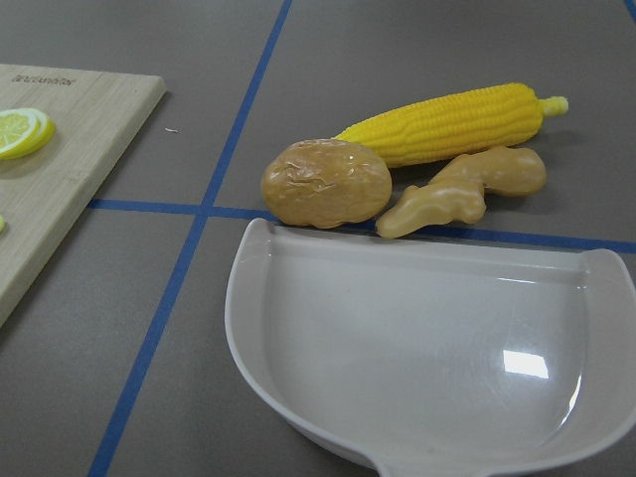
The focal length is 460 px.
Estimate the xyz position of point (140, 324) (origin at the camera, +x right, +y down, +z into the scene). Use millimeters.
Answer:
(-116, 54, 301)

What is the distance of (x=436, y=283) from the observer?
30.5 cm

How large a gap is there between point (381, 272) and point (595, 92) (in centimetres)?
28.6

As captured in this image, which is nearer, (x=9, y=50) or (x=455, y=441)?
(x=455, y=441)

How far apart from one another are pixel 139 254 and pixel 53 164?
0.120 metres

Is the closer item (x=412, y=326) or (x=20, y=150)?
(x=412, y=326)

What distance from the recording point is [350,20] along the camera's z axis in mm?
529

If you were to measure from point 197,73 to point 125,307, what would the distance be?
0.277 m

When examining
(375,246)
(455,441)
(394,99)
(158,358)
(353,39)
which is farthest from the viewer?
(353,39)

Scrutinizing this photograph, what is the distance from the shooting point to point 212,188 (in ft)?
1.230

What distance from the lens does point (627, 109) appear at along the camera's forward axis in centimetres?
40.6

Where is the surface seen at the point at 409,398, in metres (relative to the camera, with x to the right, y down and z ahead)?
(0.051, 0.089, 0.260)

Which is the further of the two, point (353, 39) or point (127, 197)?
point (353, 39)

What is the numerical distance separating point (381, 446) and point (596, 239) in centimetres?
21.0

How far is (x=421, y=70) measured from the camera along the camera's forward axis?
0.461 m

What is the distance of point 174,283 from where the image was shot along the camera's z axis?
12.57 inches

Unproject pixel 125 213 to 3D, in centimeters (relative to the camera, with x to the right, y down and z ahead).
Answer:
(-15.1, -2.2, 36.3)

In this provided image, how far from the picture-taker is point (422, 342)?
28.1 centimetres

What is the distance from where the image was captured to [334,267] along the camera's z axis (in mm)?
317

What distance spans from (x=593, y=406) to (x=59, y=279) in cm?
34.5

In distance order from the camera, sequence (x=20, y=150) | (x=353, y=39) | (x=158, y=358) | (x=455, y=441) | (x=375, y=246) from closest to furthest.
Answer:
(x=455, y=441)
(x=158, y=358)
(x=375, y=246)
(x=20, y=150)
(x=353, y=39)

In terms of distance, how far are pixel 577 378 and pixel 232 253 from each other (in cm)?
23.1

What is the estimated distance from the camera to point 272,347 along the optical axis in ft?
0.934
